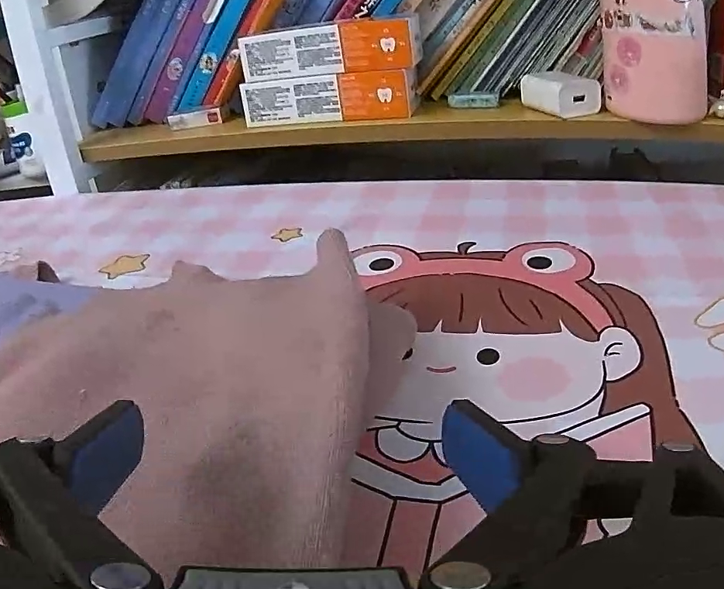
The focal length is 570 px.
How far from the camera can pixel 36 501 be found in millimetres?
64

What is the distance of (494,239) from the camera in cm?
32.8

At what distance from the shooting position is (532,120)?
40.5cm

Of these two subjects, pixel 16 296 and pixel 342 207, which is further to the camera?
pixel 342 207

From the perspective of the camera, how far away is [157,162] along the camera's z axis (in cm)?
56.1

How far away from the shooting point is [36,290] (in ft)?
0.977

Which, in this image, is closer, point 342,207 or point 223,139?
point 342,207

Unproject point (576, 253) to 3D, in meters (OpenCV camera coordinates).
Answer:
(0.118, -0.021, 0.301)

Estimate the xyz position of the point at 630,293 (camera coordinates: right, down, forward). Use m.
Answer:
(0.132, 0.000, 0.261)

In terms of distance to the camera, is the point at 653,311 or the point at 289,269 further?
the point at 289,269

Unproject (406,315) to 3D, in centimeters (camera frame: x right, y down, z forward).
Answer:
(2.1, 1.0, 26.4)

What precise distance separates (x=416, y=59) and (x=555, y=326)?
272mm

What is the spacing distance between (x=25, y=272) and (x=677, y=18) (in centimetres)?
47.5

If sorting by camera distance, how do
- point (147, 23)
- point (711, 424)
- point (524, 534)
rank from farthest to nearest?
point (147, 23) > point (711, 424) > point (524, 534)

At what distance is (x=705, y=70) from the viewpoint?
349mm

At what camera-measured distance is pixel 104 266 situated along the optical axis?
360mm

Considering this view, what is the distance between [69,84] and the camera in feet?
1.649

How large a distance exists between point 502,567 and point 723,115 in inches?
17.08

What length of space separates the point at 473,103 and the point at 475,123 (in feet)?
0.115

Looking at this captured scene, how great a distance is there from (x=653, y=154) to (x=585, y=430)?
467 mm

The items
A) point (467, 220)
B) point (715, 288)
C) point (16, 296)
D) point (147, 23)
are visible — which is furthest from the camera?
point (147, 23)

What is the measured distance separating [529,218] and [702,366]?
0.163 metres

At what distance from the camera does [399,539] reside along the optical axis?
0.162 meters
